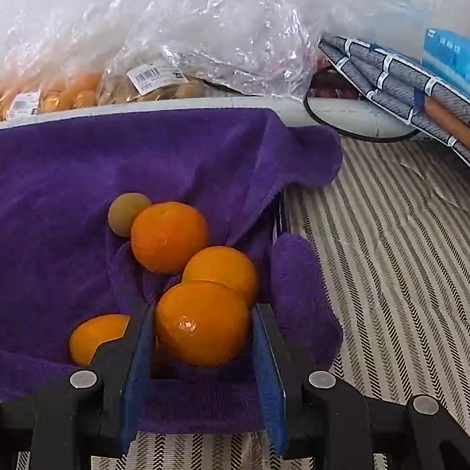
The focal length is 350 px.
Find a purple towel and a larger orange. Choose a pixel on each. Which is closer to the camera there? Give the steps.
Purple towel: at (36, 262), depth ≈ 20.0 cm
Larger orange: at (200, 318), depth ≈ 10.9 cm
Compare the depths: 10.9 < 20.0
Closer to the camera: larger orange
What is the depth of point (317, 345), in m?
0.13
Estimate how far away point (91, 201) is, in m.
0.23
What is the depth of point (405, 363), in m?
0.14
